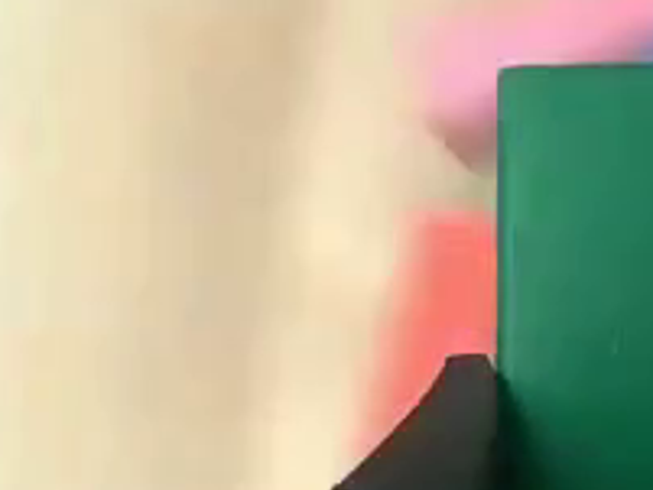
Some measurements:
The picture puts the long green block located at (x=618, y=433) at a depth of 3.7 inches.
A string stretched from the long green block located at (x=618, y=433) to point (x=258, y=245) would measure 6.3 inches.
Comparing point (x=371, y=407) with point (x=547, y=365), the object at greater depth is point (x=371, y=407).
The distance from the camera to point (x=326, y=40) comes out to 10.3 inches.
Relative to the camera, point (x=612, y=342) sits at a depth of 3.8 inches.
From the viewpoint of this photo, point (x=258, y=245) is 9.8 inches away.
